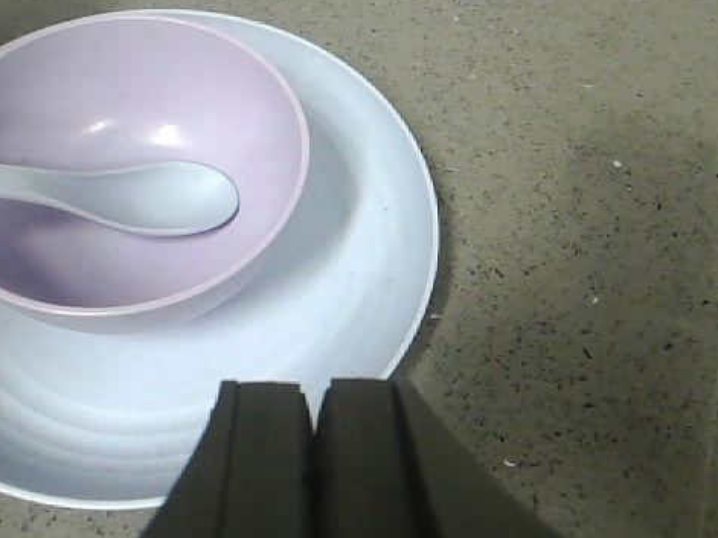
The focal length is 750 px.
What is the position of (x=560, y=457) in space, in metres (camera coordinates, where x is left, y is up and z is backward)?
(-0.072, -0.068, -0.282)

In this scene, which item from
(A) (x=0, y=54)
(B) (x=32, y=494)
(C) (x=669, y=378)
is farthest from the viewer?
(C) (x=669, y=378)

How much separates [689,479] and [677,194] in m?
0.13

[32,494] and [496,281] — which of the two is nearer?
[32,494]

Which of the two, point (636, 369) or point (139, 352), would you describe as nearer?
point (139, 352)

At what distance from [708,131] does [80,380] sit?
0.30 metres

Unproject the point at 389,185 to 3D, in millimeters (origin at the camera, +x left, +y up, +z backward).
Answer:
(-13, 35, -313)

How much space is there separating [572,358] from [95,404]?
0.18 m

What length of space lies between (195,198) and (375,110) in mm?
86

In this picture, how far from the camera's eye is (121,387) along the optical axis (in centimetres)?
27.0

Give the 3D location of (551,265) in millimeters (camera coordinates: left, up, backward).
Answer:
(-80, 1, -324)

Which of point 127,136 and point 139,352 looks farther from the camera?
point 127,136

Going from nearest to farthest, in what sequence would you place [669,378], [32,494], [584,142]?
[32,494]
[669,378]
[584,142]

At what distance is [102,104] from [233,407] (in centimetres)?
23.8

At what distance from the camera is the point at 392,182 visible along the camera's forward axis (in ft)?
1.02

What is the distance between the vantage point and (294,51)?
337 mm

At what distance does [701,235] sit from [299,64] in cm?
19.1

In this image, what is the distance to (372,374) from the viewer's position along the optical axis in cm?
26.5

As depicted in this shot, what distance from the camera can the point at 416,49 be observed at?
0.38 meters

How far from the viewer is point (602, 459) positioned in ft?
0.93

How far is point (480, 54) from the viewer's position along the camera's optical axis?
15.23 inches

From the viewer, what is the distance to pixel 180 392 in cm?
27.1

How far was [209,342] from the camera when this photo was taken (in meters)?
0.28
